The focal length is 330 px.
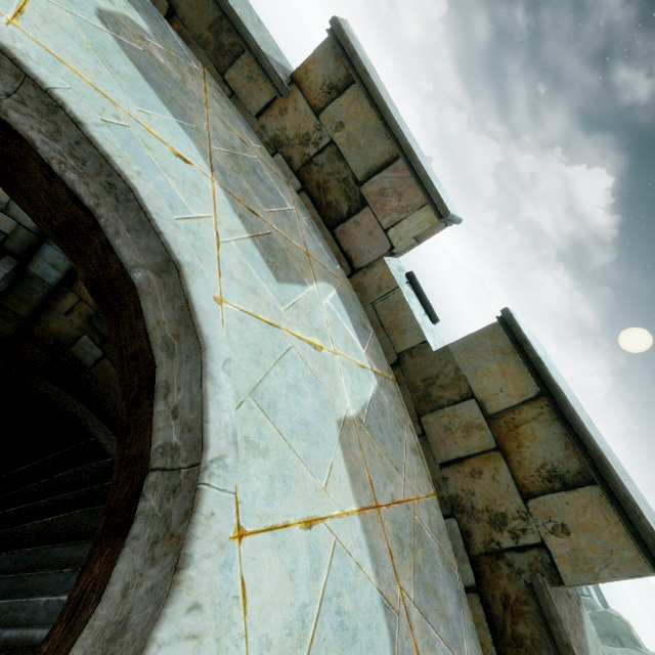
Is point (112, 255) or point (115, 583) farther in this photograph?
point (112, 255)

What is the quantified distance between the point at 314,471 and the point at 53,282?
5.92m

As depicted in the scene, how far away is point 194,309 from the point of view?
1676 millimetres

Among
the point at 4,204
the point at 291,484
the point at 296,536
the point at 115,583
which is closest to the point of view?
the point at 115,583

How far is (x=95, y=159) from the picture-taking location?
1731 millimetres

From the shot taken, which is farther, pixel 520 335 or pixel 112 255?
pixel 520 335

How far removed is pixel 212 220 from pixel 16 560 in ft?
16.7

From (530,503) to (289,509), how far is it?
89.4 inches

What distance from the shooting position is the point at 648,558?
7.27ft

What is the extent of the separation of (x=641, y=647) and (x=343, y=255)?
49.4m

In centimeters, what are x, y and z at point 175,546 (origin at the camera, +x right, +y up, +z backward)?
(-54, -77, -116)

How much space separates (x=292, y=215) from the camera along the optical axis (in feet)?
12.3

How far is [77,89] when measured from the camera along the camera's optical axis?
184cm

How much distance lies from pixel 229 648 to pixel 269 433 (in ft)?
2.74

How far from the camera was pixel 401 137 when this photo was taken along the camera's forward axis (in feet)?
12.1

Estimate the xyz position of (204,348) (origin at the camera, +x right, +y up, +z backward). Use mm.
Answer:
(-605, -103, -1607)

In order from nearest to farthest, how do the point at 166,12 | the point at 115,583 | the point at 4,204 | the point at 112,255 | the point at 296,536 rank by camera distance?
the point at 115,583
the point at 296,536
the point at 112,255
the point at 166,12
the point at 4,204

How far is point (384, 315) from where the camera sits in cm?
408

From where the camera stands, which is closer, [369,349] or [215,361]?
[215,361]

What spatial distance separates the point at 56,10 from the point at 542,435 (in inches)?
186

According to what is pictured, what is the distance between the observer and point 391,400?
347cm

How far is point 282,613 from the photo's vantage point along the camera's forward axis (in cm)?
133

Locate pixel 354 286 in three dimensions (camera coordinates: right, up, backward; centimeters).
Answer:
(35, 54, -427)
